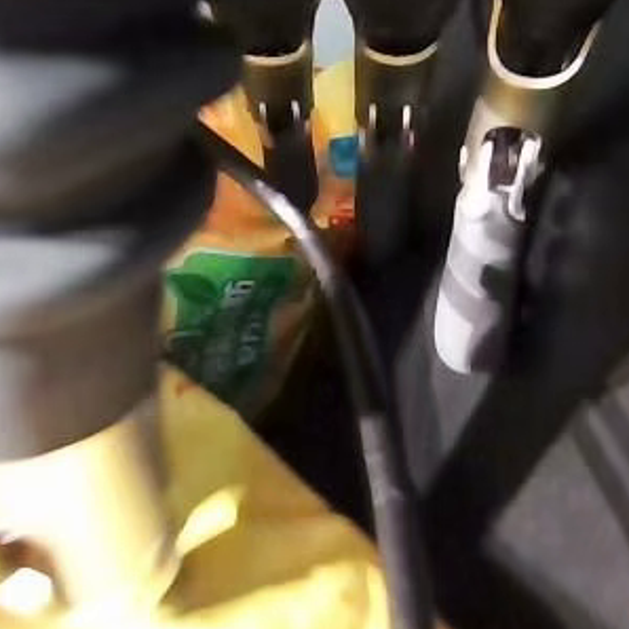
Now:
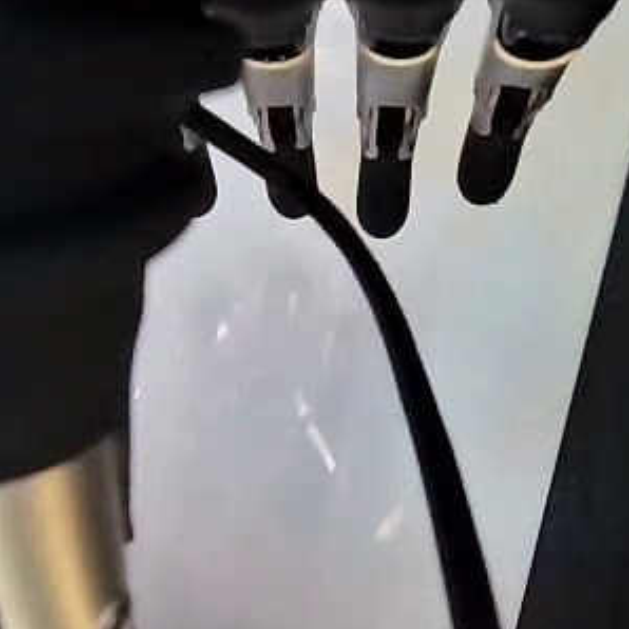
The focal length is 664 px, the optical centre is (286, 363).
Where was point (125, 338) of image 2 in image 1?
on the gripper
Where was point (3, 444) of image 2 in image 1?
on the gripper
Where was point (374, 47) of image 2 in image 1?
on the gripper
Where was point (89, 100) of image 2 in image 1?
on the gripper
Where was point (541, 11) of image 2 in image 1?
on the gripper
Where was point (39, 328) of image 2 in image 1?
on the gripper
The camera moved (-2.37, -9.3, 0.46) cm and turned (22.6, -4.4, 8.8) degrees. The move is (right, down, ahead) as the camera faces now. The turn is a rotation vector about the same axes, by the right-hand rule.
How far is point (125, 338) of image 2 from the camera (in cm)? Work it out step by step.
In image 1: it moves with the camera, so can't triangulate
Depth by eye ≈ 7.2 cm
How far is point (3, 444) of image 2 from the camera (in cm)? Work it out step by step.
In image 1: it moves with the camera, so can't triangulate
Depth by eye ≈ 6.9 cm
